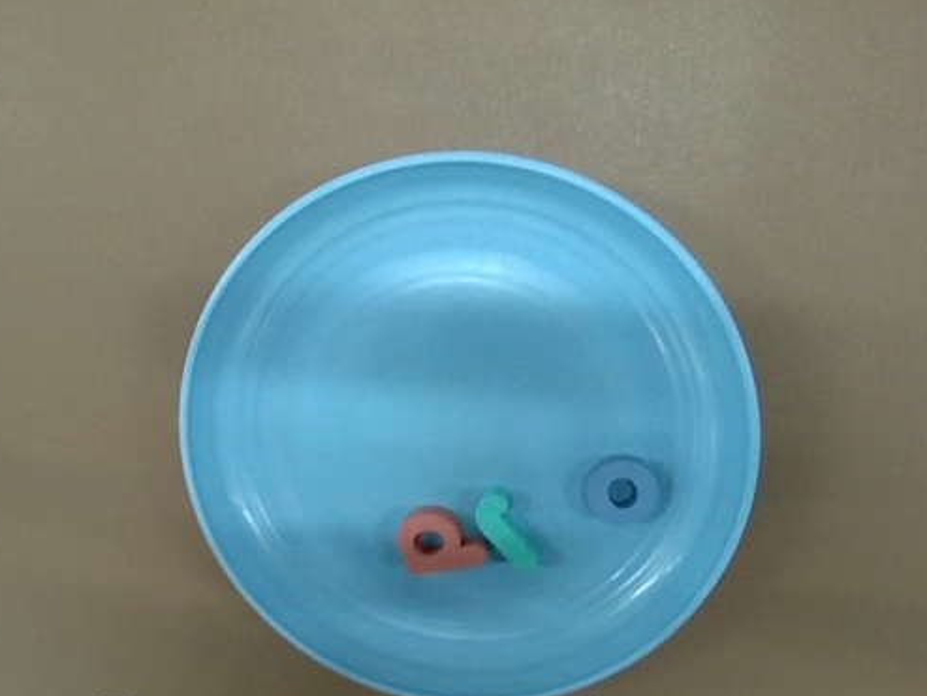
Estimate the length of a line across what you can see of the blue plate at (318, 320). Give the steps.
Real span ~ 19.6 cm
Opposite edges: (179, 429), (760, 429)
Apparent span = 760 - 179 = 581 px
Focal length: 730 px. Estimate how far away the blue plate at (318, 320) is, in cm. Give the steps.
Depth = focal length * real span / apparent span = 730 * 19.6 / 581 = 24.6 cm
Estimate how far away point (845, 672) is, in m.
0.278
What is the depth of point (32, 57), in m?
0.258
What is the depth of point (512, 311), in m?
0.252
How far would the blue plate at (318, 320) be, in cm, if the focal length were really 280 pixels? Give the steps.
Depth = focal length * real span / apparent span = 280 * 19.6 / 581 = 9.4 cm
